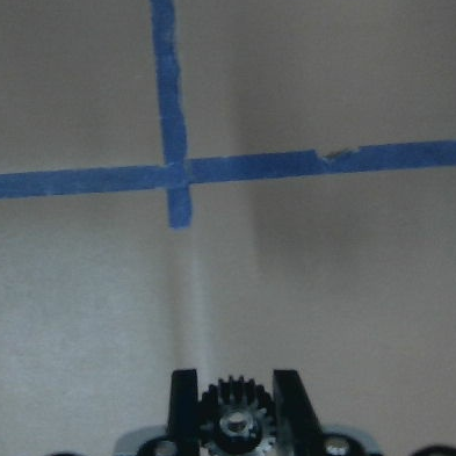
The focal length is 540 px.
Hey, is the tiny black toothed bearing gear within 0.05 m of your fingertips right now? Answer: yes
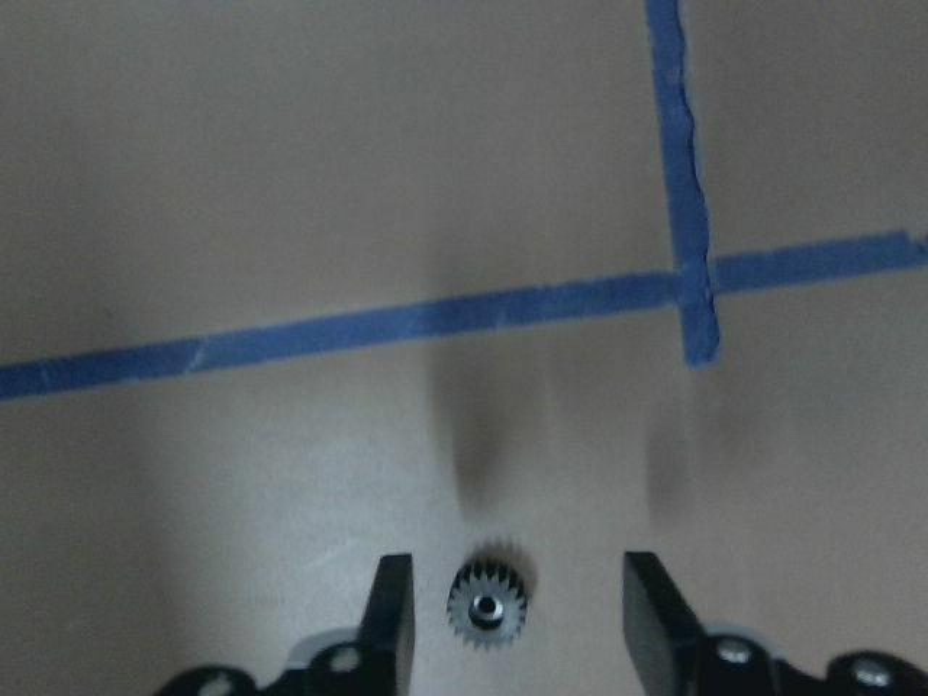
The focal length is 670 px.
Hey, is the tiny black toothed bearing gear within 0.041 m of your fingertips right now? Answer: yes
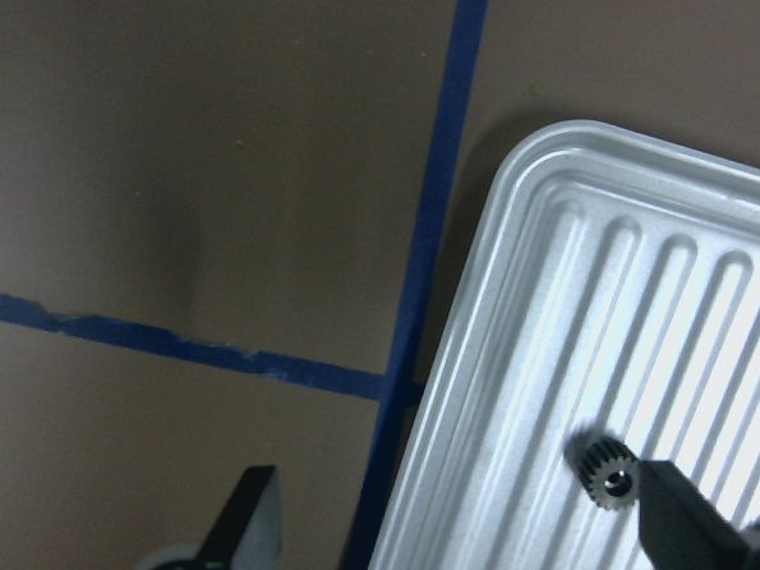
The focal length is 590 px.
Hey, is the tiny black toothed bearing gear within 0.05 m of your fingertips right now? Answer: no
